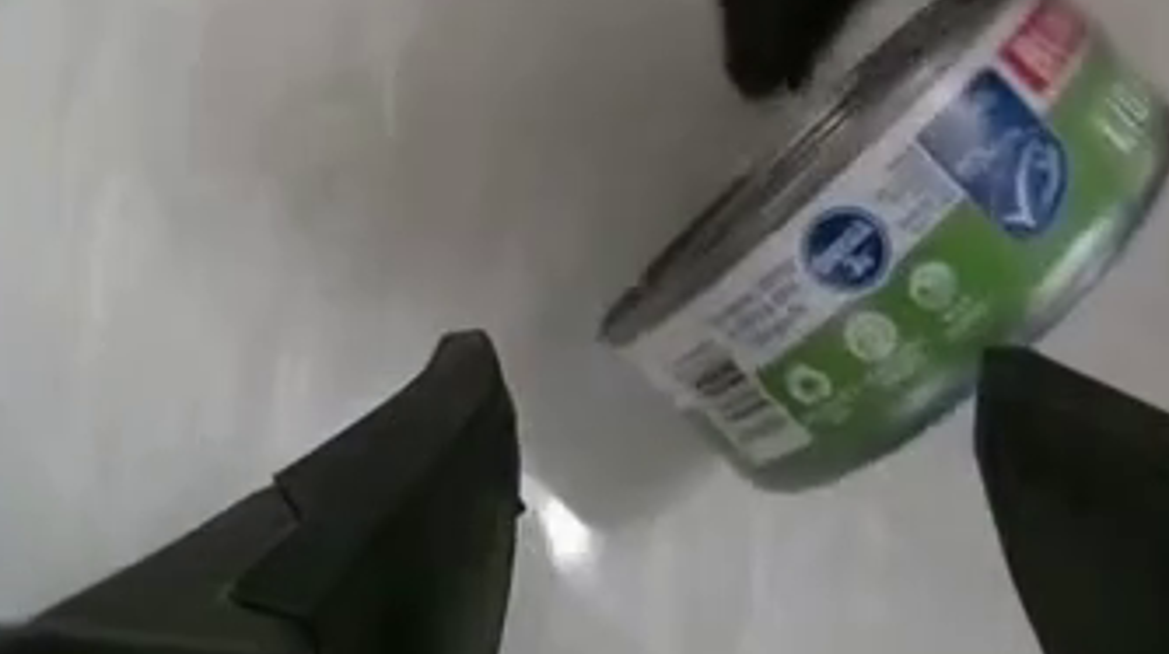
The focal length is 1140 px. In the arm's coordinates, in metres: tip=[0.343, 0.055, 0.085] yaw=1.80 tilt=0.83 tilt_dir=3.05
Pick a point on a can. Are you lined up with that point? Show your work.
Can: pixel (915, 236)
Going straight down, the gripper lands at: (552, 521)
Gap right in the picture ≈ 0.023 m
Gap up in the picture ≈ 0.022 m
Picture right, in the arm's axes = (cos(yaw), sin(yaw)) = (cos(1.80), sin(1.80)) = (-0.227, 0.974)
Picture up, in the arm's axes = (-sin(yaw), cos(yaw)) = (-0.974, -0.227)
Move = gap right · picture right + gap up · picture up = 0.023 · (-0.227, 0.974) + 0.022 · (-0.974, -0.227) = (-0.027, 0.017) m
Goal = tip + move = (0.343, 0.055) + (-0.027, 0.017) = (0.316, 0.072) m
Distance to move = √((-0.027)² + 0.017²) = 0.032 m
Lined up (within 0.02 m)? 0.032 ≥ 0.02, so no
